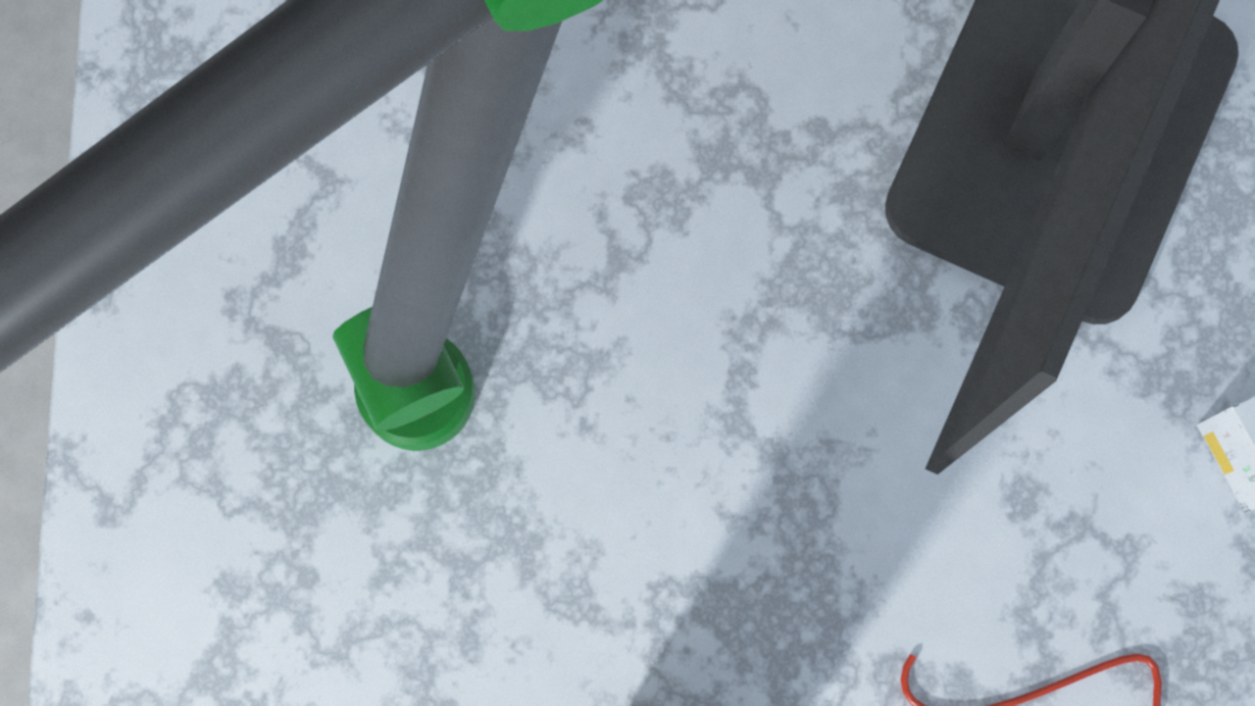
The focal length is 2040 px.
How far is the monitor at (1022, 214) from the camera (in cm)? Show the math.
Physical size: about 16.9 cm
Opposite edges: (901, 162), (1149, 268)
Size in pixels = sqrt((1149 - 901)^2 + (268 - 162)^2) = 270 px
Distance from the camera = focal length * physical size / size in pixels = 2040 * 16.9 / 270 = 127.7 cm
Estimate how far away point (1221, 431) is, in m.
1.24
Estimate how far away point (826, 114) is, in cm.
131.5
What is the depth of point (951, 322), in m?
1.29
